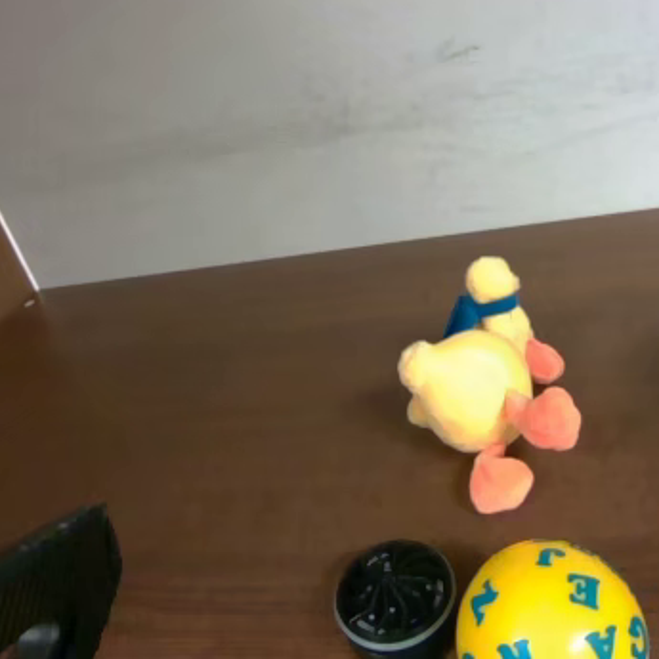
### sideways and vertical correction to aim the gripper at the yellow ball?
Right 5 cm and down 11 cm

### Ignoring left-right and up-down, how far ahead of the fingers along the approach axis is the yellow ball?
Around 7 cm

